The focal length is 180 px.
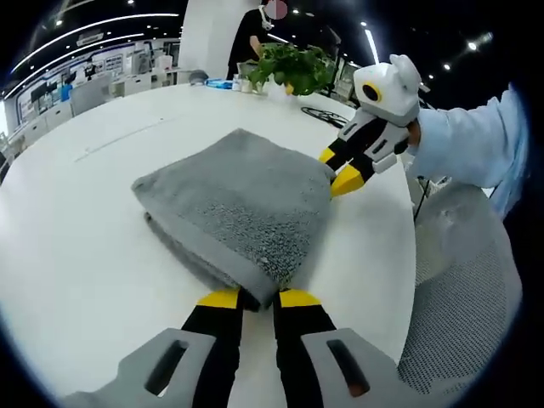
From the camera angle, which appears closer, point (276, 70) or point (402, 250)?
point (402, 250)

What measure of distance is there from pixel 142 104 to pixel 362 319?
2.612ft

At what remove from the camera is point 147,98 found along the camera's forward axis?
1.732ft

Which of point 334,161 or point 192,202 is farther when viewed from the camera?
point 334,161

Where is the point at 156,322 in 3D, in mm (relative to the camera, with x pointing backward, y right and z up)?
(-98, -83, -88)

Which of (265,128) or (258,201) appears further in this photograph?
(265,128)

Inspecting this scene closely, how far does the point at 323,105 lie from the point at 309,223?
1013mm

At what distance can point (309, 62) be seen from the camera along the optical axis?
518mm

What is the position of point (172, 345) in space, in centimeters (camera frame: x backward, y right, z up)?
(-4.5, -3.5, -5.1)

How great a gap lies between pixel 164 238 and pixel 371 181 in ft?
1.21

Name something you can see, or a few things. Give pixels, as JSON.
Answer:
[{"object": "counter", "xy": [76, 255]}]

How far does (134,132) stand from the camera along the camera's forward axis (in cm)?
29.6

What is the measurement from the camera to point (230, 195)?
14.4 cm

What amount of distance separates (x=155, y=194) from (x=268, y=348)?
0.16 meters

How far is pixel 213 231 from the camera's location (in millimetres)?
118

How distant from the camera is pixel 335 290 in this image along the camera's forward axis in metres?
0.15

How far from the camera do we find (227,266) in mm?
102

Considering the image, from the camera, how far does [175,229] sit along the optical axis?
0.12m
